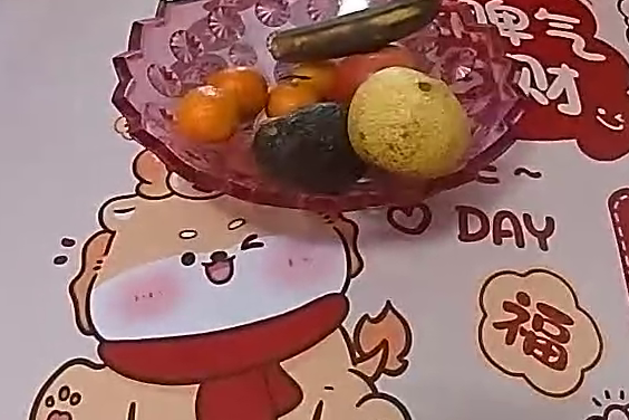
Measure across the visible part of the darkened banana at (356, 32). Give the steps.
Actual span ≈ 12.7 cm
Endpoints: (272, 56), (441, 9)
Span in pixels = √((441 - 272)² + (56 - 9)²) = 175 px
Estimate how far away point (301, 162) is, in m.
0.393
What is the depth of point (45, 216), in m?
0.436
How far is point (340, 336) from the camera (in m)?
0.392
